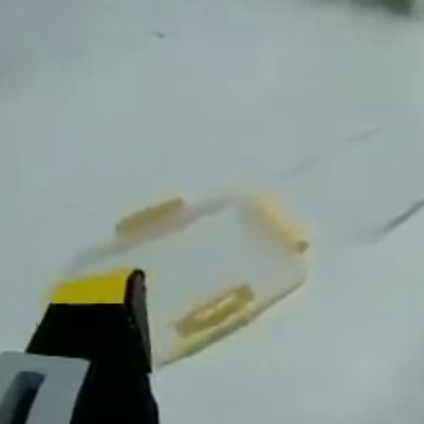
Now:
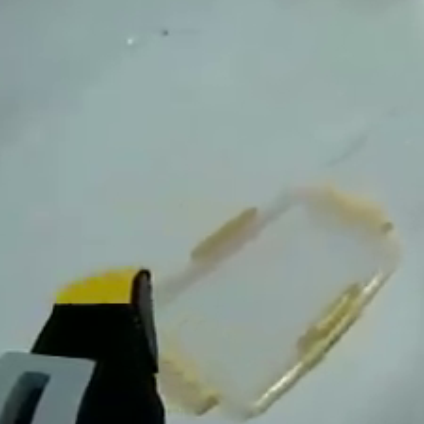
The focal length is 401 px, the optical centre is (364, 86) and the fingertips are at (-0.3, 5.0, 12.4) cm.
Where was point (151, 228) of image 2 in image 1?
[99, 203]
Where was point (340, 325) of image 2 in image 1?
[226, 322]
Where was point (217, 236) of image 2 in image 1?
[141, 216]
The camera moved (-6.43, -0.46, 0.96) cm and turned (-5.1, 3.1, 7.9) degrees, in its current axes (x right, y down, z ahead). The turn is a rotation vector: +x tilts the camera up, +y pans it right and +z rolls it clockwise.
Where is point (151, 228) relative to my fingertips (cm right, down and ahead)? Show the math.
Match in image 1: (99, 203)
Lens distortion: too large to triangulate
Depth ≈ 26.8 cm
Right of the camera ≈ -16.7 cm
Down from the camera ≈ 11.2 cm
Offset = (right, down, depth) − fingertips = (-16.7, 11.2, 26.8) − (-0.3, 5.0, 12.4) = (-16.4, 6.2, 14.4) cm
Would the fingertips close on that exact spot? no
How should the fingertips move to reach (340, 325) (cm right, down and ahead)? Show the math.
Match in image 1: (226, 322)
Lens distortion: too large to triangulate
Depth ≈ 21.9 cm
Right of the camera ≈ -1.5 cm
Down from the camera ≈ 15.0 cm
Offset = (right, down, depth) − fingertips = (-1.5, 15.0, 21.9) − (-0.3, 5.0, 12.4) = (-1.2, 10.0, 9.5) cm
Would the fingertips close on that exact spot? no
